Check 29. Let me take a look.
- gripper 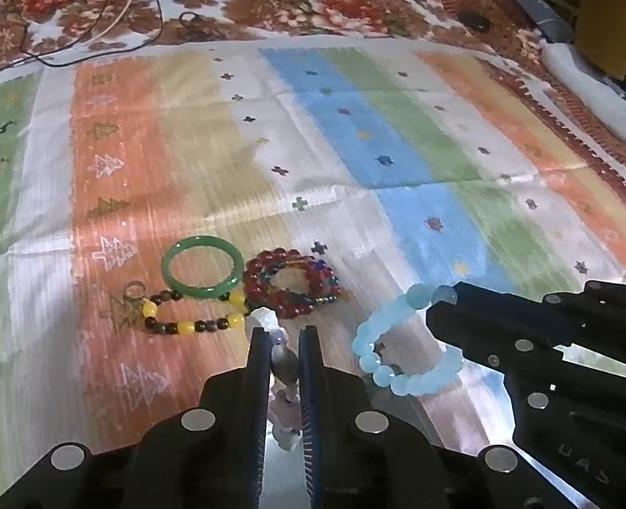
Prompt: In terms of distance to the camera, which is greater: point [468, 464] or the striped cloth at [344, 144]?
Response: striped cloth at [344, 144]

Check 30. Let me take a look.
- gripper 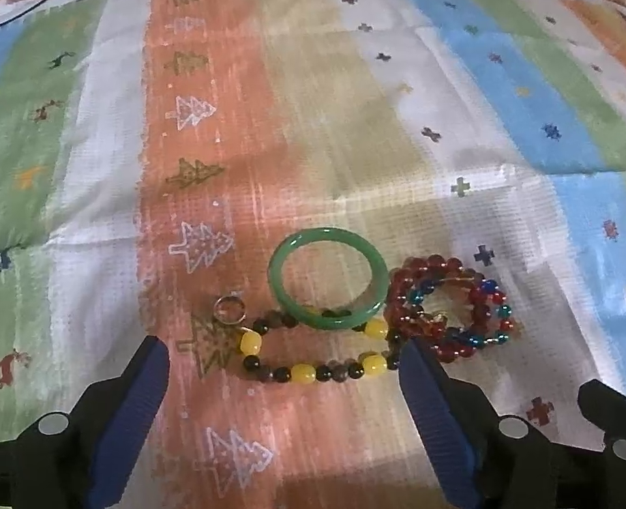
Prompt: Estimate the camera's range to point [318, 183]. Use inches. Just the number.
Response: 11.6

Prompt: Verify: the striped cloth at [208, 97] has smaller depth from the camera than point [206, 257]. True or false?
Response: False

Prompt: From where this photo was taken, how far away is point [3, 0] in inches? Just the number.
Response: 16.9

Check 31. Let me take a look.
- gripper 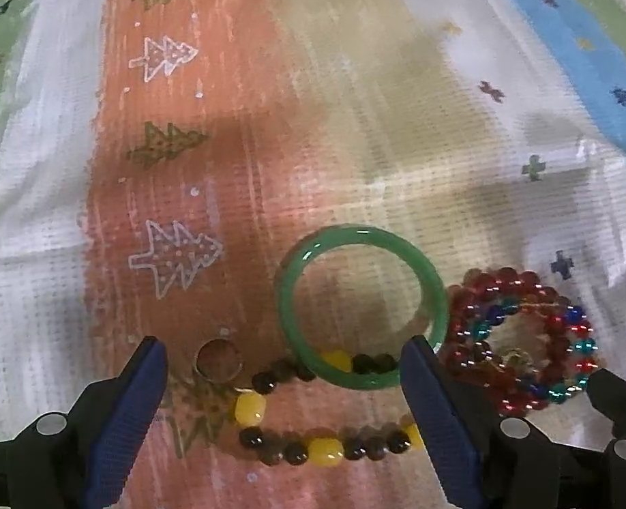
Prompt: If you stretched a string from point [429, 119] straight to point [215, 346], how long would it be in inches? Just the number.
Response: 6.3

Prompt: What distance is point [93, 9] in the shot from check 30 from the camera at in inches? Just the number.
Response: 15.7

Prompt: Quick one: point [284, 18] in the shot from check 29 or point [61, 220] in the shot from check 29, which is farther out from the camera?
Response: point [284, 18] in the shot from check 29

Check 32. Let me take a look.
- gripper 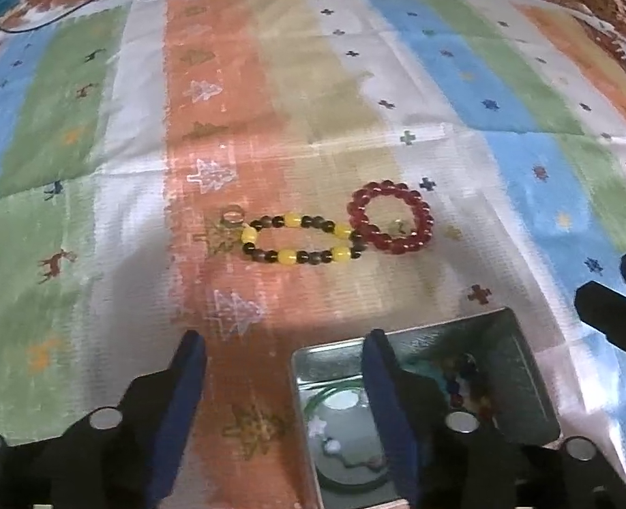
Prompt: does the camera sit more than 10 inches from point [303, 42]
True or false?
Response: True

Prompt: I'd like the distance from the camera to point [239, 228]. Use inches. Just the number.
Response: 12.9

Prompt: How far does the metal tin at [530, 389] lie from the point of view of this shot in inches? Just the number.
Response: 8.5

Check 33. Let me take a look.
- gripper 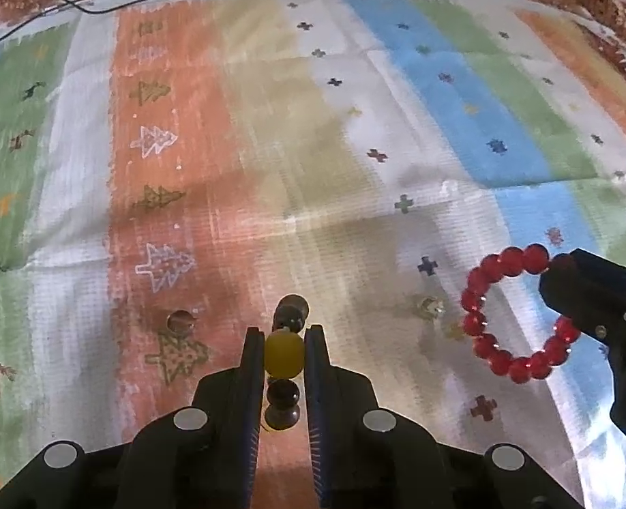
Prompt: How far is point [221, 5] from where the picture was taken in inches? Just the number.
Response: 18.8

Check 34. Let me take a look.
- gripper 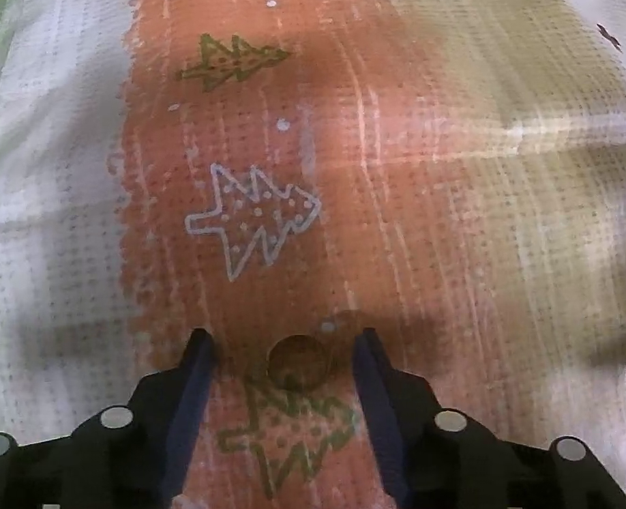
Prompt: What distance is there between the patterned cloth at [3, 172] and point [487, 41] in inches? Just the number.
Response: 7.9

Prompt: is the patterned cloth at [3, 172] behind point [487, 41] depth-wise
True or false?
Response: False

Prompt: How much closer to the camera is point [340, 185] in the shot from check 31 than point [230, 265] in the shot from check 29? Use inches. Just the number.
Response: 7.0

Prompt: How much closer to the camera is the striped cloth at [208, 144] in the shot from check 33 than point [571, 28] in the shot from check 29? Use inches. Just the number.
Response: 24.3

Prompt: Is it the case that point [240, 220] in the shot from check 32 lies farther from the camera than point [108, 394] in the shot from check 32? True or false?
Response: True

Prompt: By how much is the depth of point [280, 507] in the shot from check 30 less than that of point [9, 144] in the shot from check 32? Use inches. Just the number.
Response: 6.5

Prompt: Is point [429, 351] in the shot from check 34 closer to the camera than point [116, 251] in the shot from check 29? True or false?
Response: True

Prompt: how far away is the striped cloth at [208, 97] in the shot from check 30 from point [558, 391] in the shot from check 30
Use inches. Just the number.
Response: 13.8

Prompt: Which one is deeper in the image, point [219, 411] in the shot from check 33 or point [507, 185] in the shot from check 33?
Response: point [507, 185] in the shot from check 33

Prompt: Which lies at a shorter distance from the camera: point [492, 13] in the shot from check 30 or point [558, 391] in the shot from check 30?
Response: point [558, 391] in the shot from check 30

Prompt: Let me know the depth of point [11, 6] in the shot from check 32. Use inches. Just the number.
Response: 21.1

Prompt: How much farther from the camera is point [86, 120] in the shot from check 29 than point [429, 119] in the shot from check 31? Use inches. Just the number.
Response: 9.8

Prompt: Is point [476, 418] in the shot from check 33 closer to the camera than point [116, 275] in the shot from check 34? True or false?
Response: False

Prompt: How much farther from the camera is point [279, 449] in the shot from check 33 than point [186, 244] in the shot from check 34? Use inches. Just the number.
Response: 4.3

